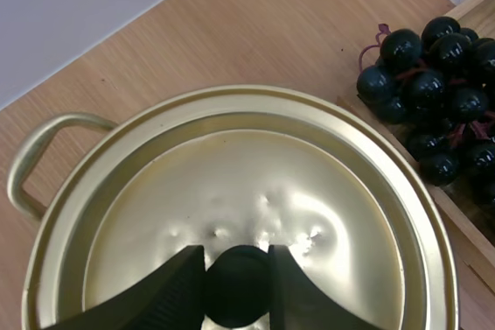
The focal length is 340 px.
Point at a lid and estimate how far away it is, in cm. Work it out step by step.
Position in the image: (223, 167)
Edge pixels: (55, 197), (449, 246)
Span in the image = √((449 − 55)² + (246 − 197)²) = 397 px
Real span ≈ 16.8 cm
Distance = focal length × real span ÷ span in the image = 340 × 16.8 ÷ 397 = 14.4 cm
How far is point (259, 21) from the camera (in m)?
0.249
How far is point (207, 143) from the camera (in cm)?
15.5
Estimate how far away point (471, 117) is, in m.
0.174
